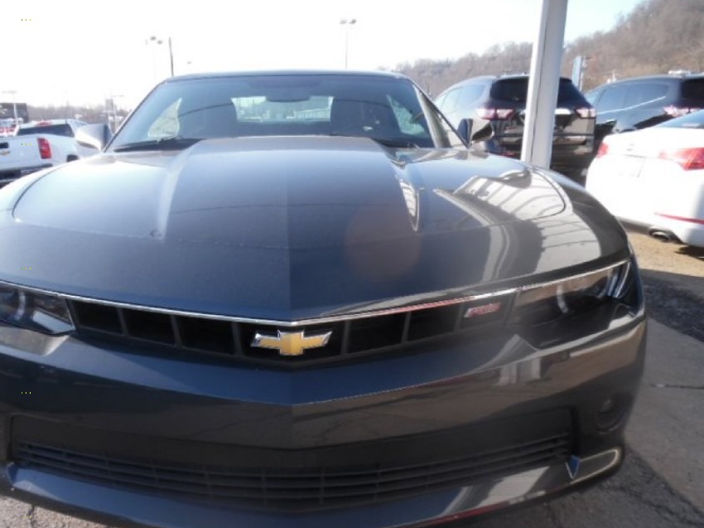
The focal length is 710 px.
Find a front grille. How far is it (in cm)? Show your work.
Location: (293, 478)
Endpoints: (22, 466), (569, 452)
Span in pixels = √((569 − 22)² + (466 − 452)²) = 547 px
Physical span ≈ 139.2 cm
Depth = focal length × physical span ÷ span in pixels = 710 × 139.2 ÷ 547 = 180.7 cm
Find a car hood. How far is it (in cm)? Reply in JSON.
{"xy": [285, 228], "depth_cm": 186.4}
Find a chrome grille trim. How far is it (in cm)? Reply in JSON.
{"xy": [311, 320], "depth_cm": 165.9}
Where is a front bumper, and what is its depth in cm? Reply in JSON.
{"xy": [287, 432], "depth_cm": 167.3}
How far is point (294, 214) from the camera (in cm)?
192.9
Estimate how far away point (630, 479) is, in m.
2.485
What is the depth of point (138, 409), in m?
1.736
